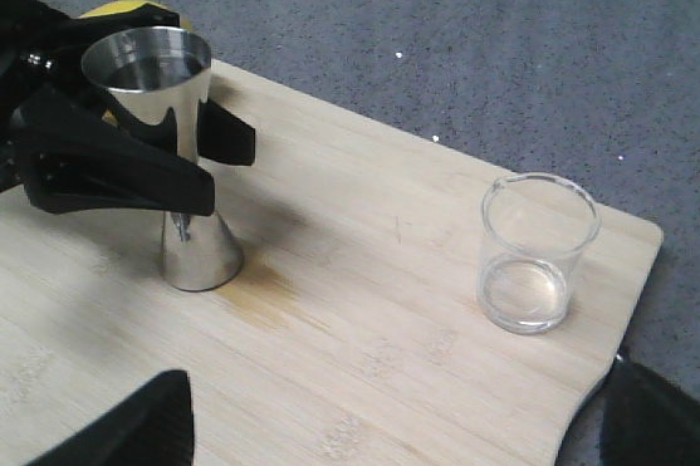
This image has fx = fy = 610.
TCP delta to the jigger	0.100 metres to the left / 0.047 metres up / 0.158 metres forward
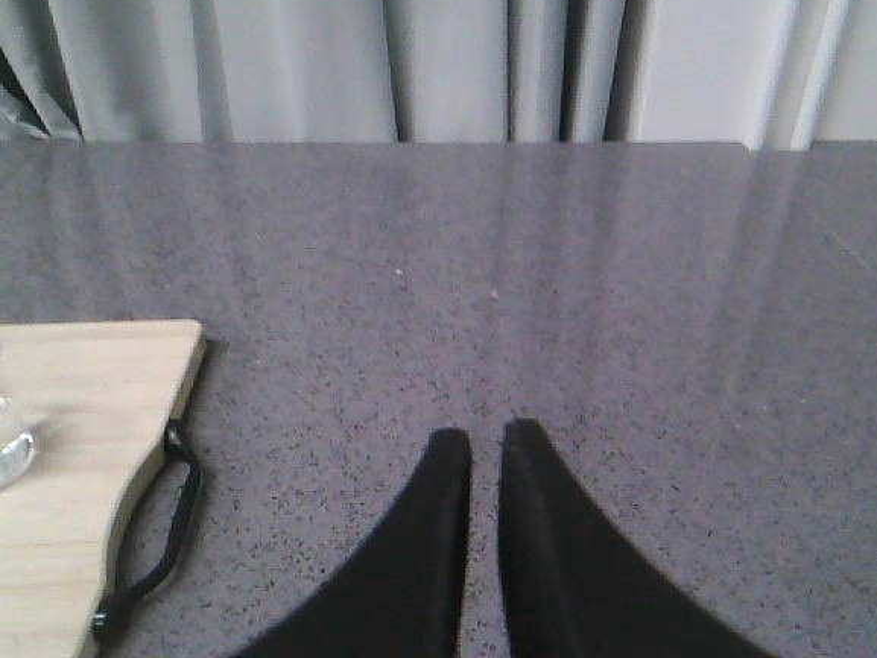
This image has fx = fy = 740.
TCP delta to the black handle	0.145 metres to the left / 0.151 metres down / 0.132 metres forward
